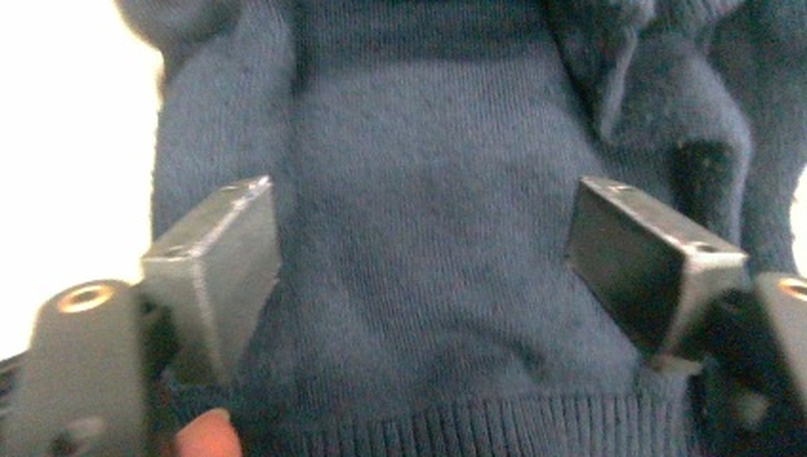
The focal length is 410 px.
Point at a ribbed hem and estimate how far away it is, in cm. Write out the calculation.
Pixel: (623, 423)
Edges: (329, 429), (691, 424)
Span in pixels = √((691 − 329)² + (429 − 424)²) = 362 px
True span ≈ 13.3 cm
Depth = focal length × true span / span in pixels = 410 × 13.3 / 362 = 15.1 cm
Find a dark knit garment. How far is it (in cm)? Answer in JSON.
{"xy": [425, 115], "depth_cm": 16.6}
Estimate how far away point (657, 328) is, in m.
0.08
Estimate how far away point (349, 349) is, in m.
0.15
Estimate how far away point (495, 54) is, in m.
0.17
